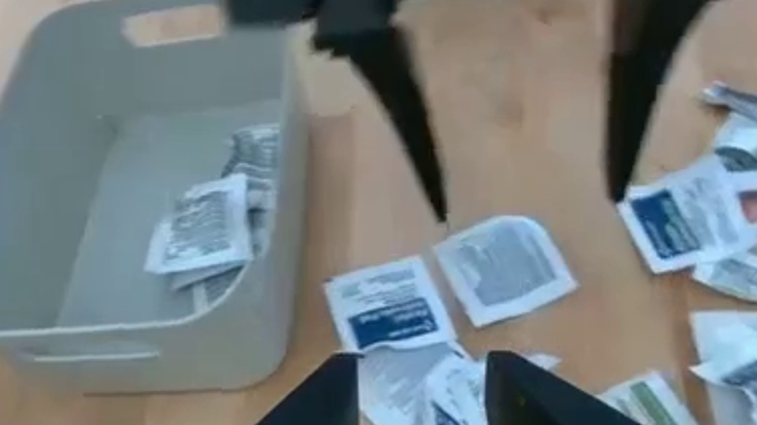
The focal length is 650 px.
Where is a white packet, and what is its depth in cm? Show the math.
Pixel: (500, 260)
Opposite edges: (455, 292), (552, 244)
Size in the image = sqrt((552 - 455)^2 + (292 - 244)^2) = 108 px
Physical size ≈ 5.0 cm
Distance from the camera = focal length * physical size / size in the image = 650 * 5.0 / 108 = 30.1 cm
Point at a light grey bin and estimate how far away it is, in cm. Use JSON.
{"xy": [119, 115], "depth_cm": 39.1}
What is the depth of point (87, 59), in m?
0.361
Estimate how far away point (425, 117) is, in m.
0.221
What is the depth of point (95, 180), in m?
0.375
